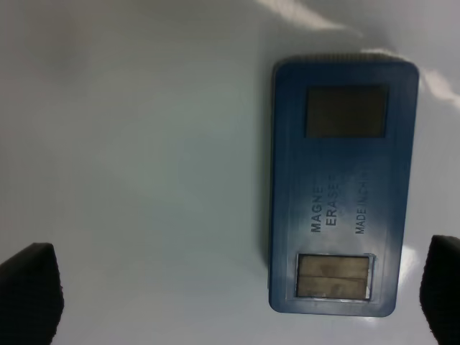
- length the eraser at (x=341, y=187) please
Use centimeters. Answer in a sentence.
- The length of the eraser at (x=341, y=187) is about 11.2 centimeters.
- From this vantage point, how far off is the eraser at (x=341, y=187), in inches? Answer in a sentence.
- From the lens, the eraser at (x=341, y=187) is about 7.0 inches away.
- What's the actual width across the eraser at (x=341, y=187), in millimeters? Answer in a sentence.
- The eraser at (x=341, y=187) measures 54 millimeters across.
